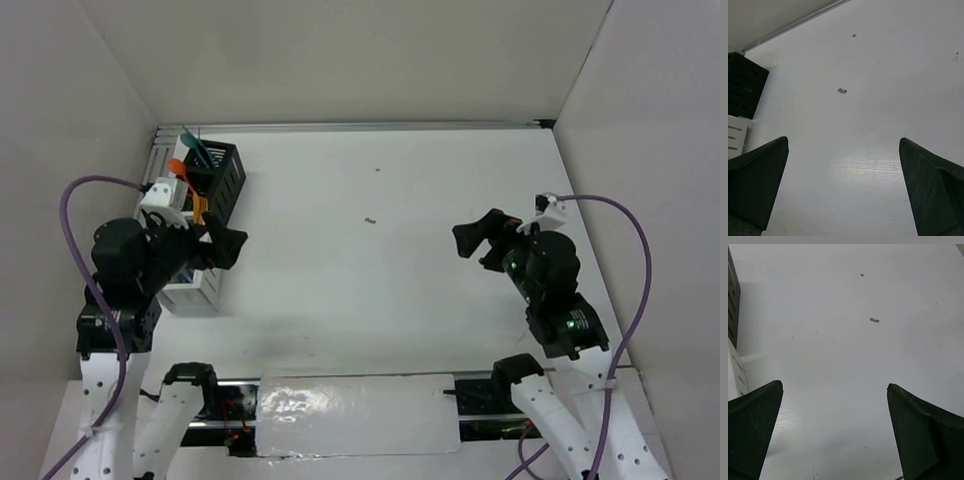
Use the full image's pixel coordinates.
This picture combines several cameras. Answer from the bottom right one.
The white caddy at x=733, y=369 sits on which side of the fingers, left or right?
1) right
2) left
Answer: 2
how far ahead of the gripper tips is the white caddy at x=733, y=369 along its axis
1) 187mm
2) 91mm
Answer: 2
